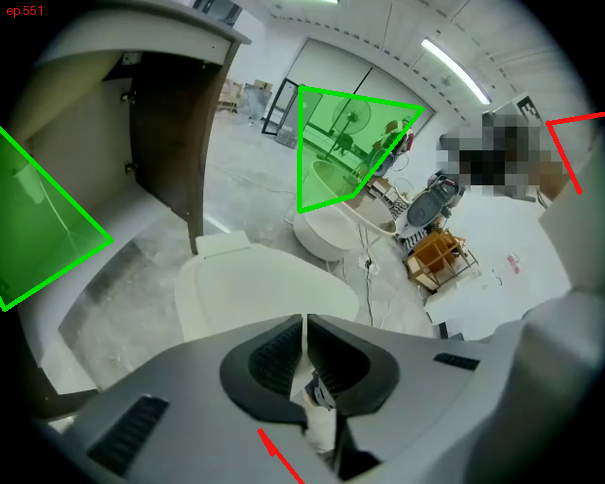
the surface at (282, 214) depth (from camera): 3.4 ft
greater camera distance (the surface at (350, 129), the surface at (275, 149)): The surface at (350, 129)
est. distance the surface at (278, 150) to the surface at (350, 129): 5.5 ft
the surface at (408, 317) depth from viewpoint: 3.4 ft
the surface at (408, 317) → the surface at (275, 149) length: 8.7 ft
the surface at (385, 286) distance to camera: 3.7 ft
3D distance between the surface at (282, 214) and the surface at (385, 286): 3.5 ft
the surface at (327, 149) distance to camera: 10.8 ft
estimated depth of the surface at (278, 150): 6.3 ft
